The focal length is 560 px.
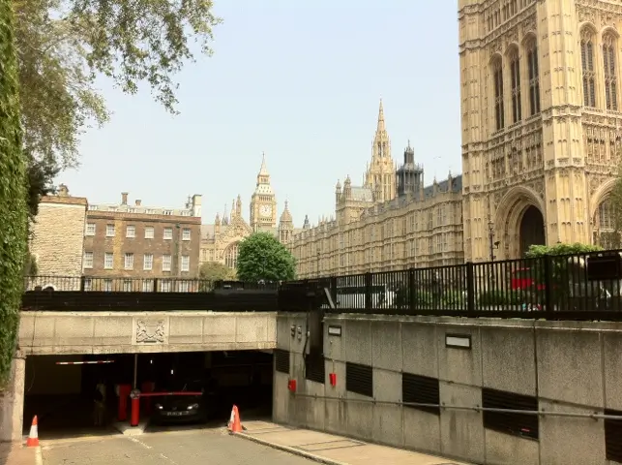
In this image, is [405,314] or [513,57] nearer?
[405,314]

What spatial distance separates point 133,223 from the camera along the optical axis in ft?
197

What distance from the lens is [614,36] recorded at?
60656 mm

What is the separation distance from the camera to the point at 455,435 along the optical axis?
11.6 meters

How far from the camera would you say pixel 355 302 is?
53.8 feet

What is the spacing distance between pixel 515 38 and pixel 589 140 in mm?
15483

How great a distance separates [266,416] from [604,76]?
54.5 metres

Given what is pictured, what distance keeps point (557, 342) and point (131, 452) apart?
1149cm

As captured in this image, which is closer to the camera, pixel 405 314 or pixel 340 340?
pixel 405 314

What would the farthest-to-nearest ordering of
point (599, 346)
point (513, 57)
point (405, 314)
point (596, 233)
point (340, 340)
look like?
point (513, 57)
point (596, 233)
point (340, 340)
point (405, 314)
point (599, 346)

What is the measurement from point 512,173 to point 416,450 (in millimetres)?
53754

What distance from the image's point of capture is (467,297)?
12062 mm

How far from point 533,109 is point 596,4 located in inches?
491

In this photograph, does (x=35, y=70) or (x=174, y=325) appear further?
(x=174, y=325)

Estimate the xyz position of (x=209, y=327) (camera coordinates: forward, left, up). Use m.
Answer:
(20.70, 3.75, -3.52)

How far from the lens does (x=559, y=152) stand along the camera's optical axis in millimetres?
54688

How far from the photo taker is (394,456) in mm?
12242

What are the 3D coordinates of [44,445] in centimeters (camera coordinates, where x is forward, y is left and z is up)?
(1712, 816, -649)

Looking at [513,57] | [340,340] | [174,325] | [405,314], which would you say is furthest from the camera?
[513,57]

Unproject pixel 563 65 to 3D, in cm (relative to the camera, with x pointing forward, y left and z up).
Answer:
(5600, -2524, 1668)

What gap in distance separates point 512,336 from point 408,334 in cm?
336

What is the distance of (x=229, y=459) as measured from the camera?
44.8 feet

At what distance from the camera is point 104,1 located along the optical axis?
1441cm
